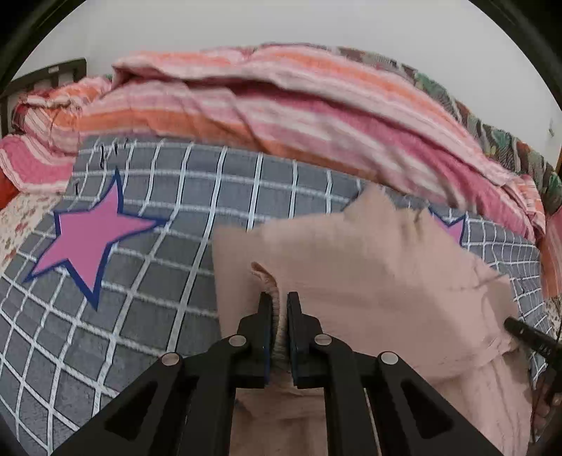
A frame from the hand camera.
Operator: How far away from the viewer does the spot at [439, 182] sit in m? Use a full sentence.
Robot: The distance from the camera to the spot at [439, 182] is 0.252 meters.
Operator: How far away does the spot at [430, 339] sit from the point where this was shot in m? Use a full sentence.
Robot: The z-distance from the camera to the spot at [430, 339] is 0.136 meters.
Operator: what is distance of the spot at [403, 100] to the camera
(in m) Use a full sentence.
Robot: Looking through the camera, the spot at [403, 100] is about 0.217 meters away.
